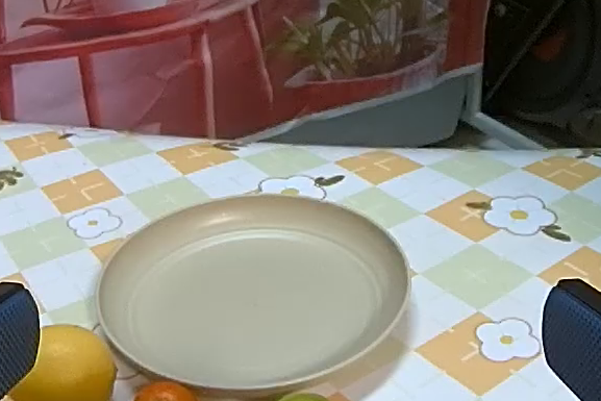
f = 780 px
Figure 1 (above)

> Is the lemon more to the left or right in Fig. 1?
Left.
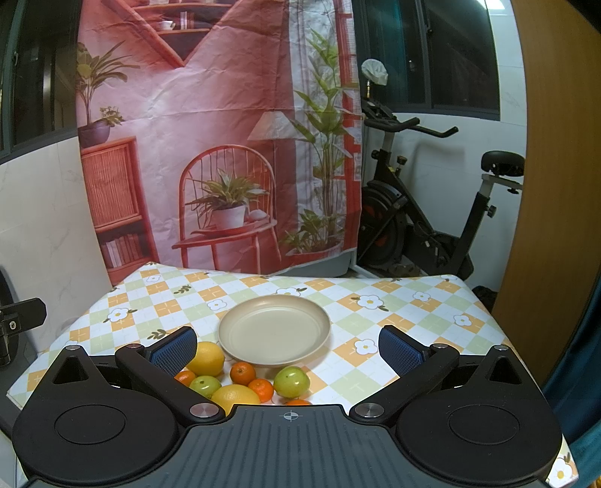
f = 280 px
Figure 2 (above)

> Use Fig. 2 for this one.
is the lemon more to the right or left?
Left.
